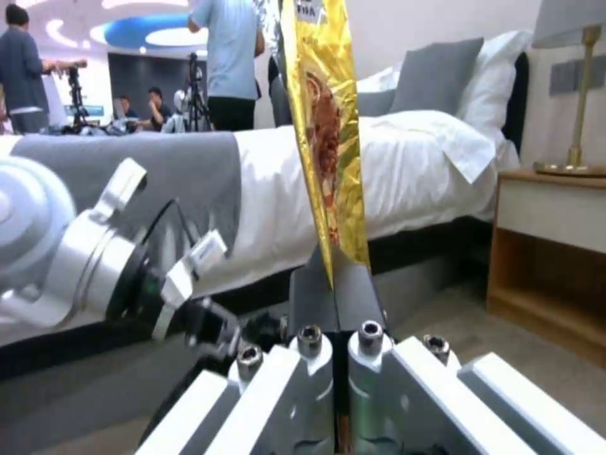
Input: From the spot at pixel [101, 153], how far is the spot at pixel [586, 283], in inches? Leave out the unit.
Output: 64.1
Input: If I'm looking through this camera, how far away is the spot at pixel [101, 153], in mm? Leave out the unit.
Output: 619
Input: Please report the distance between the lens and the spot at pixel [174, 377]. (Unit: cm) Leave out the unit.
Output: 81.2
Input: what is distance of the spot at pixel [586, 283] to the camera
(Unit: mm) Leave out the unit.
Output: 1187
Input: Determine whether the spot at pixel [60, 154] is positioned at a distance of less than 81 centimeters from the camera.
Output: yes
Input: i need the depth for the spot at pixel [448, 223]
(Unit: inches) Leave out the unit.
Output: 48.2
